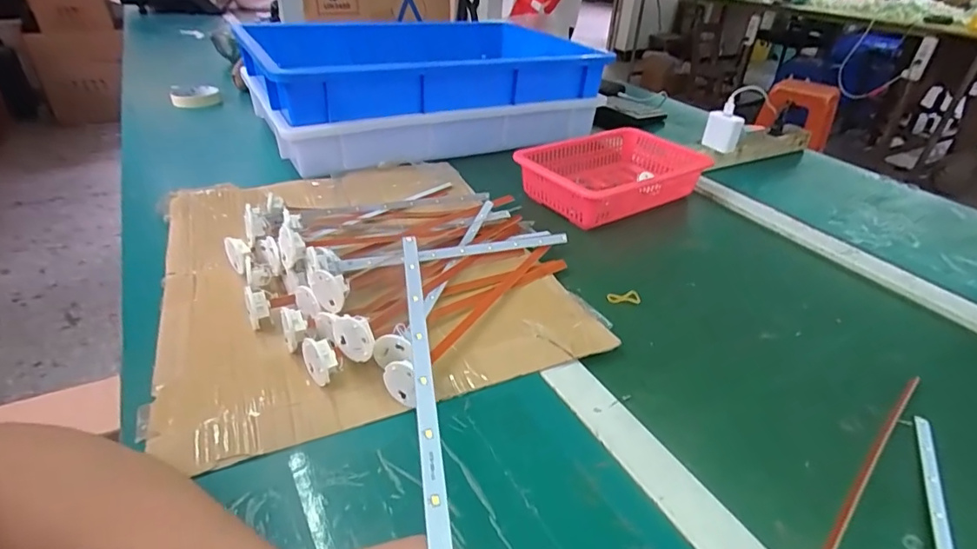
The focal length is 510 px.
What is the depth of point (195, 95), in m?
0.991
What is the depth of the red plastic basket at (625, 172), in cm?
74.0
